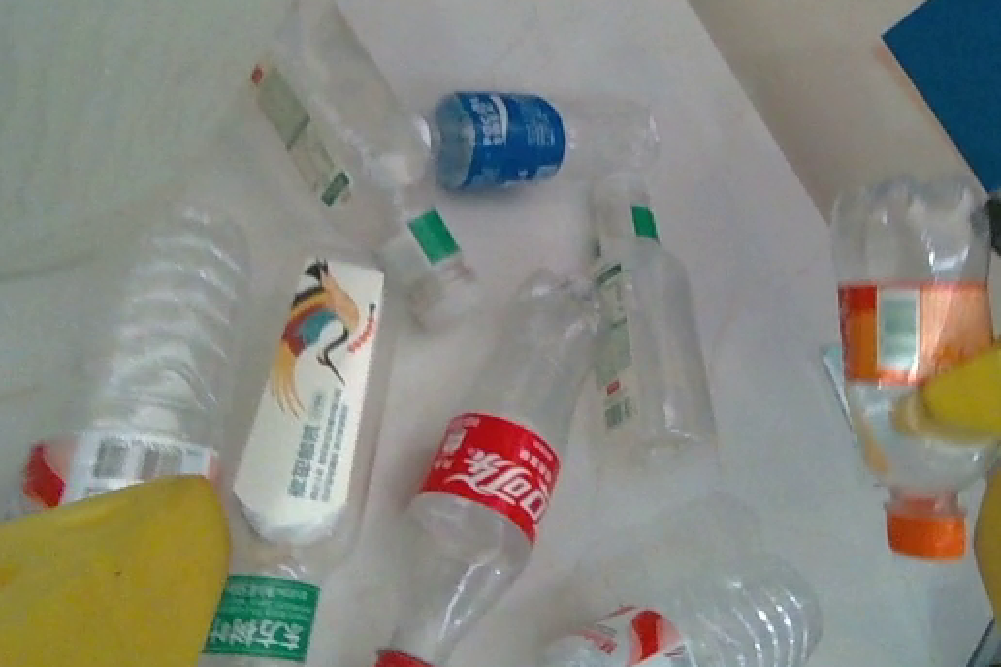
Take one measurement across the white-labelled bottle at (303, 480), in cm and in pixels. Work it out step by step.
True size ~ 5.4 cm
Endpoints: (237, 468), (367, 493)
Size in pixels = sqrt((367 - 237)**2 + (493 - 468)**2) = 132 px
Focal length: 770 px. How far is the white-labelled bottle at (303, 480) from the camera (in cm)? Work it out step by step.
Depth = focal length * true size / size in pixels = 770 * 5.4 / 132 = 31.5 cm
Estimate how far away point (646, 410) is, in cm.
44.4
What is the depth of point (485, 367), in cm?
41.8
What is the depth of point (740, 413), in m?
0.564
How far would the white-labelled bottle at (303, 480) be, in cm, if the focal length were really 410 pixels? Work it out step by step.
Depth = focal length * true size / size in pixels = 410 * 5.4 / 132 = 16.8 cm
